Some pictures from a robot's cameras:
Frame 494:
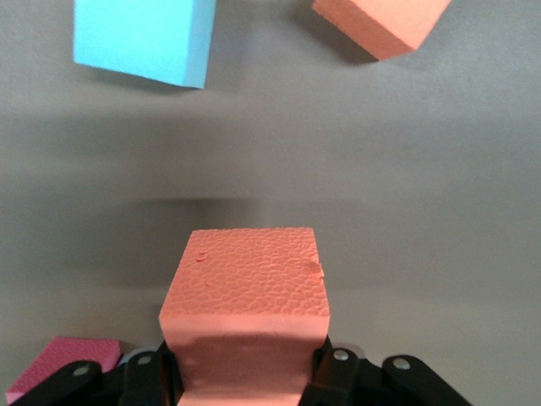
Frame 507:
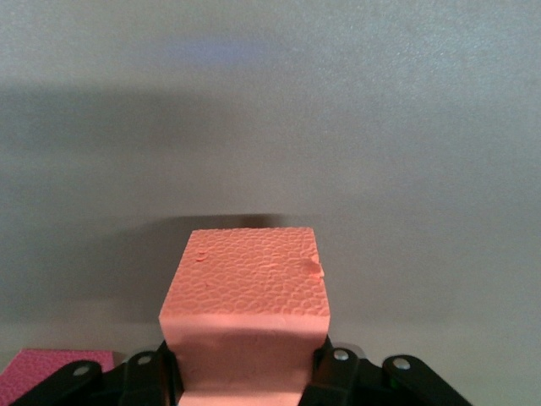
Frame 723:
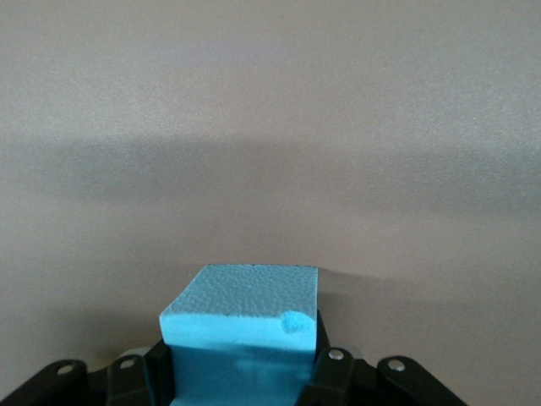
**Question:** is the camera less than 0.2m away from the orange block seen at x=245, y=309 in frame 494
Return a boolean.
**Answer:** true

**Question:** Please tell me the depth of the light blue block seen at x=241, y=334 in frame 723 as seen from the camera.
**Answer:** approx. 0.116m

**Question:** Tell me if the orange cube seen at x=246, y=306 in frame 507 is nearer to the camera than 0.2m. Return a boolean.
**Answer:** true

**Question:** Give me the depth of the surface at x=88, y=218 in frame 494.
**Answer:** approx. 0.262m

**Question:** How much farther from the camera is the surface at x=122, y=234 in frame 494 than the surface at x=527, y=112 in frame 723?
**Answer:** 0.124m

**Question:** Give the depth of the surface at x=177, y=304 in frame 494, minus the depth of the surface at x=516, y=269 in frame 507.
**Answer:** -0.101m

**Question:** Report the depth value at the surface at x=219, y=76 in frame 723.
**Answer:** approx. 0.157m

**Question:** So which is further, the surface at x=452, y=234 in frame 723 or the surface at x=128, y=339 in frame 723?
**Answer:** the surface at x=128, y=339 in frame 723

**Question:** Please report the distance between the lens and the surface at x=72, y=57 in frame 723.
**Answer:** approx. 0.165m

